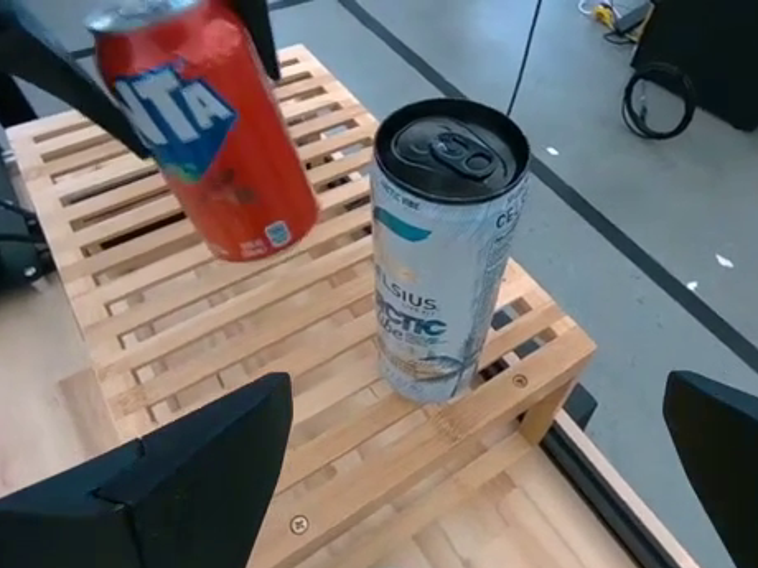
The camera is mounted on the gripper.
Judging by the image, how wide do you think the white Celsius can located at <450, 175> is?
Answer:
roughly 5.1 centimetres
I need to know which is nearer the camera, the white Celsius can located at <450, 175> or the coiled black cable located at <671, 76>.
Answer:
the white Celsius can
